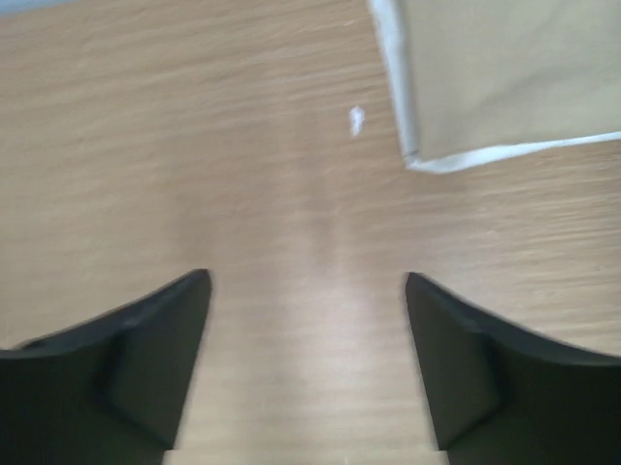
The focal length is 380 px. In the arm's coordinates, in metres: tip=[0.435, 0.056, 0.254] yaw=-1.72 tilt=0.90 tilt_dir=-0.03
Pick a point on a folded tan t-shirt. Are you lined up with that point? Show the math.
Folded tan t-shirt: pixel (504, 78)
Going straight down, the gripper lands at: (343, 254)
Offset right in the image: about 0.141 m
Offset up in the image: about 0.156 m
Image right, in the arm's axes = (cos(yaw), sin(yaw)) = (cos(-1.72), sin(-1.72)) = (-0.149, -0.989)
Image up, in the arm's axes = (-sin(yaw), cos(yaw)) = (0.989, -0.149)
Move = offset right * image right + offset up * image up = 0.141 * (-0.149, -0.989) + 0.156 * (0.989, -0.149) = (0.133, -0.163) m
Target = tip + move = (0.435, 0.056) + (0.133, -0.163) = (0.568, -0.107) m
Distance to move = sqrt(0.133^2 + (-0.163)^2) = 0.210 m
Lined up (within 0.02 m)? 0.210 >= 0.02, so no
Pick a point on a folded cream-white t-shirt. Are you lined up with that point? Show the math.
Folded cream-white t-shirt: pixel (390, 68)
Going straight down, the gripper lands at: (343, 254)
Offset right in the image: about 0.045 m
Offset up in the image: about 0.182 m
Image right, in the arm's axes = (cos(yaw), sin(yaw)) = (cos(-1.72), sin(-1.72)) = (-0.149, -0.989)
Image up, in the arm's axes = (-sin(yaw), cos(yaw)) = (0.989, -0.149)
Move = offset right * image right + offset up * image up = 0.045 * (-0.149, -0.989) + 0.182 * (0.989, -0.149) = (0.173, -0.072) m
Target = tip + move = (0.435, 0.056) + (0.173, -0.072) = (0.608, -0.016) m
Distance to move = sqrt(0.173^2 + (-0.072)^2) = 0.187 m
Lined up (within 0.02 m)? 0.187 >= 0.02, so no
